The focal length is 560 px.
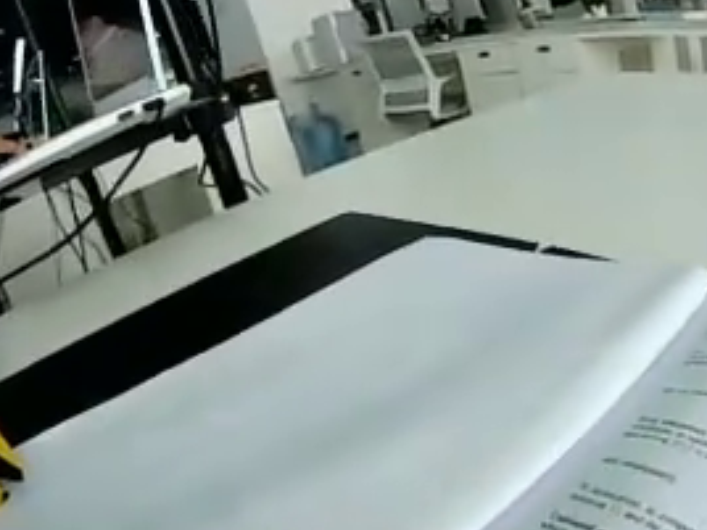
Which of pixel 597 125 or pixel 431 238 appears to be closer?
pixel 431 238

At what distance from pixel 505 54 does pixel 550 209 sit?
2553 mm

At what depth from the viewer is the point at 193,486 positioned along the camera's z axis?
166 millimetres

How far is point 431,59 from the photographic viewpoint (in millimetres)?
3283

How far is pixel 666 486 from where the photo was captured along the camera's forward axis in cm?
11.0

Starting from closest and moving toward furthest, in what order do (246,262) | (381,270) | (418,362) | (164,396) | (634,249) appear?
(418,362), (164,396), (634,249), (381,270), (246,262)

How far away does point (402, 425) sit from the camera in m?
0.170

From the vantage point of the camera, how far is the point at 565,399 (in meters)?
0.155

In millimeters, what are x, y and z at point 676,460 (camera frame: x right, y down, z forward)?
(82, 45, 116)

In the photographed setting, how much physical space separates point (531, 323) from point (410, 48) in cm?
316.7

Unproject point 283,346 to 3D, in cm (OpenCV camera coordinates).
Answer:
(-3.2, 3.7, 25.0)

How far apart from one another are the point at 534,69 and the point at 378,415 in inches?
103.73

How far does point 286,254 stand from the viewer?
37.8 cm

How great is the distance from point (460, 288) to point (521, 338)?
0.065 meters

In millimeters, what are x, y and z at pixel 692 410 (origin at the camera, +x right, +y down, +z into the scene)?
(95, 36, 130)

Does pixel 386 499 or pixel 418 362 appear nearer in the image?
pixel 386 499

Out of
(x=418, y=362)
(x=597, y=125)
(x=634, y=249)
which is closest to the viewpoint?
(x=418, y=362)

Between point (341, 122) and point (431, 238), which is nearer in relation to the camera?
point (431, 238)

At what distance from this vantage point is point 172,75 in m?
0.472

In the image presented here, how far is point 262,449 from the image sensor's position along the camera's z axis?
17.8 cm

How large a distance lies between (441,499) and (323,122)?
13.287ft

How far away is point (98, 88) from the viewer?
0.654 m

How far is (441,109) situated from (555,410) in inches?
127.84
